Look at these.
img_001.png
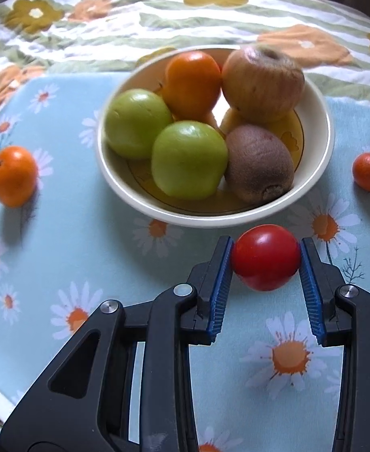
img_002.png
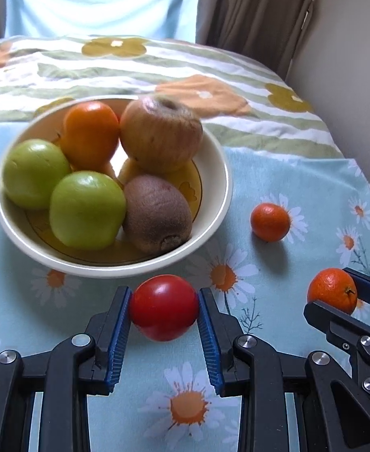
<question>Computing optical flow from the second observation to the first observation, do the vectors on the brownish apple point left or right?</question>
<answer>right</answer>
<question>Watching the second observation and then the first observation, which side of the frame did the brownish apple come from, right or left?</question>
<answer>left</answer>
